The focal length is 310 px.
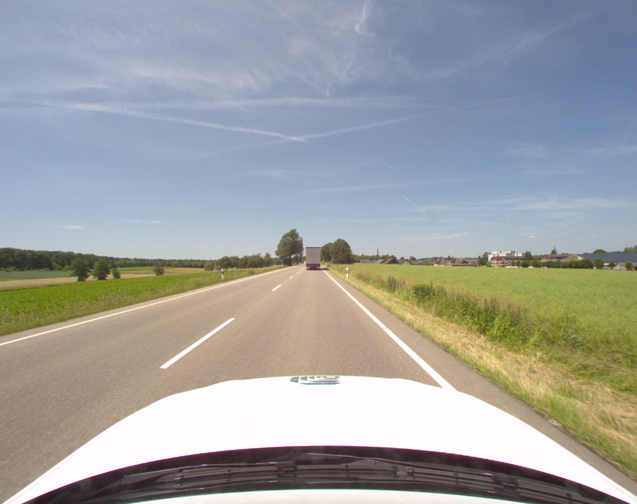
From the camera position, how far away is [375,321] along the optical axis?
7687 mm

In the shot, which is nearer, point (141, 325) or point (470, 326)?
point (141, 325)

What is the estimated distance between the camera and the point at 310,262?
5182 cm

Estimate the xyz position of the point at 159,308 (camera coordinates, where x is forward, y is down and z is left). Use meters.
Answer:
(10.40, 1.93, 5.53)

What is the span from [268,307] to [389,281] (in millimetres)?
8602

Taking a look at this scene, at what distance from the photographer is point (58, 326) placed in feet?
24.1

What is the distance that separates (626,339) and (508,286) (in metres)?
9.71

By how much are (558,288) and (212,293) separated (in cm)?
1721

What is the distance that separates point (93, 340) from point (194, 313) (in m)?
3.22

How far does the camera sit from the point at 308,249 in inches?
2049

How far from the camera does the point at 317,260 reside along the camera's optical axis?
171 feet

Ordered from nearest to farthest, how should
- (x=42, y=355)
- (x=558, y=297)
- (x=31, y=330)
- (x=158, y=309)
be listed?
(x=42, y=355), (x=31, y=330), (x=158, y=309), (x=558, y=297)

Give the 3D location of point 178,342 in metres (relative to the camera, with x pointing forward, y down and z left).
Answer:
(5.81, 1.74, 2.73)

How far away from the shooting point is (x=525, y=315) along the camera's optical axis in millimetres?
8552

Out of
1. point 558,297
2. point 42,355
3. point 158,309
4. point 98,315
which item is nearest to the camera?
point 42,355

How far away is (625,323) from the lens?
23.3 ft

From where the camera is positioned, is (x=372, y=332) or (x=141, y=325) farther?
(x=141, y=325)

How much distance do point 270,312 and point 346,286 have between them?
970 cm

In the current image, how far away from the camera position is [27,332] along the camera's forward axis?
6.65 metres

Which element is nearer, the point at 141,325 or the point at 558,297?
the point at 141,325

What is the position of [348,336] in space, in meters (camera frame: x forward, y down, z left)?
(6.25, 1.72, -0.60)

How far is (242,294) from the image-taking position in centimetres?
1450

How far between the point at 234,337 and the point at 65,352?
9.38 feet
